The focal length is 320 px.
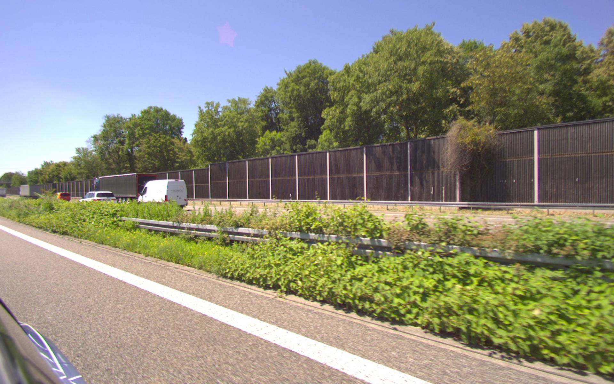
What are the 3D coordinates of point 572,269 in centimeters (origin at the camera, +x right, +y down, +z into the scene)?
(307, 86, 362)

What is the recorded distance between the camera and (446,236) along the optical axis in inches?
175

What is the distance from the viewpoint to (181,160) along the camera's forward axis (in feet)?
174

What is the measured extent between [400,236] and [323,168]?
26.3 metres

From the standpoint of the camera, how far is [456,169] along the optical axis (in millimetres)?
22363

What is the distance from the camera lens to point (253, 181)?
124ft

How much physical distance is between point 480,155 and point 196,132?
3477 centimetres

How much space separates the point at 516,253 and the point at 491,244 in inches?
11.2

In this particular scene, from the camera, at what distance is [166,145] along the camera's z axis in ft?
174

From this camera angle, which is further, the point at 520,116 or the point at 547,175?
the point at 520,116

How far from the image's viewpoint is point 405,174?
84.3 feet

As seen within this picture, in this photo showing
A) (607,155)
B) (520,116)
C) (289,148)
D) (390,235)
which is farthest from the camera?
(289,148)

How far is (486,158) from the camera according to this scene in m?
22.2

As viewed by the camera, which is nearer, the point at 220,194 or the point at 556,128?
the point at 556,128

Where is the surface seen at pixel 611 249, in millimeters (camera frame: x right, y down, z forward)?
(3347, 613, 3457)

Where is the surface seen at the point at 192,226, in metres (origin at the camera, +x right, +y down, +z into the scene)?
(-2.93, 0.92, 8.53)

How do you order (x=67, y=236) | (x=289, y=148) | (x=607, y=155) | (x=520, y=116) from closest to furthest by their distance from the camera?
(x=67, y=236) → (x=607, y=155) → (x=520, y=116) → (x=289, y=148)

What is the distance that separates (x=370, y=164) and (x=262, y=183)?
14.0m

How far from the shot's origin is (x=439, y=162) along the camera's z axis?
23493mm

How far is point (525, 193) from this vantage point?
2100 cm

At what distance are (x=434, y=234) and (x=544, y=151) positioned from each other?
20779 mm

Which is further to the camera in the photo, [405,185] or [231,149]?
[231,149]

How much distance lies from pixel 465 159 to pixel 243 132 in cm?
2682
